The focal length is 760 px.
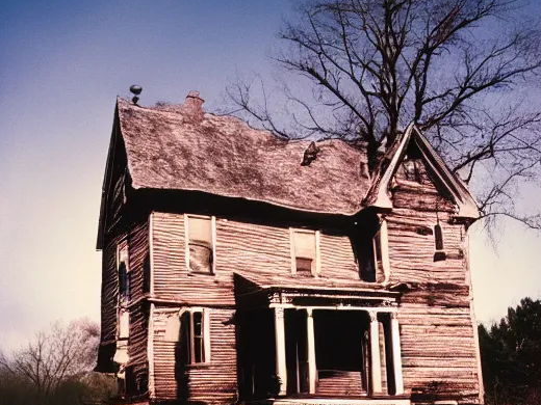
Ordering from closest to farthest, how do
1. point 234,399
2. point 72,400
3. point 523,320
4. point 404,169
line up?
point 234,399 → point 404,169 → point 523,320 → point 72,400

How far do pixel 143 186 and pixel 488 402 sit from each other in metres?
13.9

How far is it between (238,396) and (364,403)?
165 inches

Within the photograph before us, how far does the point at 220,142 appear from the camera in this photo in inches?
1128

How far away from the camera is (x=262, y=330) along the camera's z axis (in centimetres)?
2575

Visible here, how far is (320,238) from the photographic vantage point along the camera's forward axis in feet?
91.3

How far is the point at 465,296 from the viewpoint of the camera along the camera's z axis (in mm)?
27722

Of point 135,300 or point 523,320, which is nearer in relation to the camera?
point 135,300

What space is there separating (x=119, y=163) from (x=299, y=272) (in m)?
8.33

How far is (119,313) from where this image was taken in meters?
27.2

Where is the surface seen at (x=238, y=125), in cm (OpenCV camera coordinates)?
(-128, -311, 3064)

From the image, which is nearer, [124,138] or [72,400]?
[124,138]

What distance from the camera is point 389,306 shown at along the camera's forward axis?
25.2 metres

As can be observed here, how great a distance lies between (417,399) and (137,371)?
31.3 ft

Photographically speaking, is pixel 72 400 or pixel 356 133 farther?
pixel 72 400

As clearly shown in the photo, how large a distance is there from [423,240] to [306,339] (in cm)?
594

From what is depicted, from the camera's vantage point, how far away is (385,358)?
26.3 meters

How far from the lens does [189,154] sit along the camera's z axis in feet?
88.3

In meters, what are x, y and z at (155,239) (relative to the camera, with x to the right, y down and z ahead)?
(-3.73, 1.20, 24.62)

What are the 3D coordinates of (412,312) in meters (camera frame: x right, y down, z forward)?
(4.98, 3.85, 26.79)

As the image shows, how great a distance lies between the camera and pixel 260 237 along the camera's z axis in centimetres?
2676

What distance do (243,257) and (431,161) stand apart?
8.35m

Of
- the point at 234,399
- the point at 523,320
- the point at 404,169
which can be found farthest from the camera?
the point at 523,320
